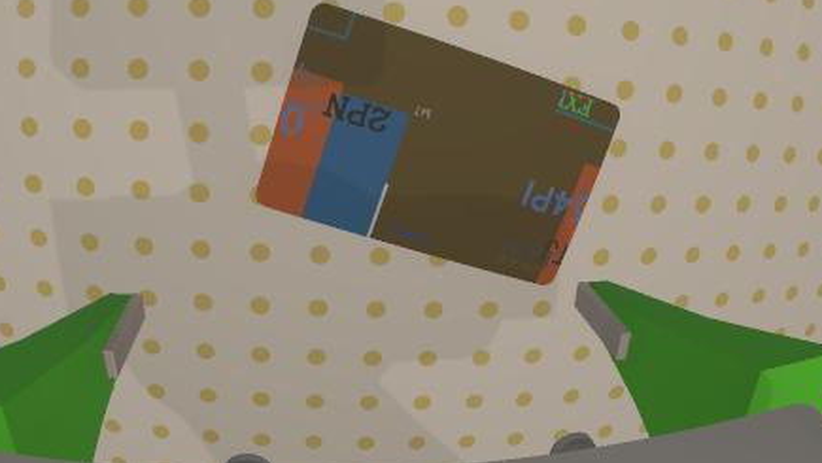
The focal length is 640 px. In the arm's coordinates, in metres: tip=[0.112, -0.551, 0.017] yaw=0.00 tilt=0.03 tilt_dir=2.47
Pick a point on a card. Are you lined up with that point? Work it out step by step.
Card: at (433, 148)
Spot straight below the gripper: (355, 227)
Offset right in the picture ≈ 0.019 m
Offset up in the picture ≈ 0.020 m
Picture right, in the arm's axes = (cos(yaw), sin(yaw)) = (cos(0.00), sin(0.00)) = (1.000, 0.000)
Picture up, in the arm's axes = (-sin(yaw), cos(yaw)) = (0.000, 1.000)
Move = offset right × picture right + offset up × picture up = 0.019 × (1.000, 0.000) + 0.020 × (0.000, 1.000) = (0.019, 0.020) m
Goal = tip + move = (0.112, -0.551) + (0.019, 0.020) = (0.131, -0.531) m
Length of the move = √(0.019² + 0.020²) = 0.028 m
Lined up (within 0.02 m)? 0.028 ≥ 0.02, so no
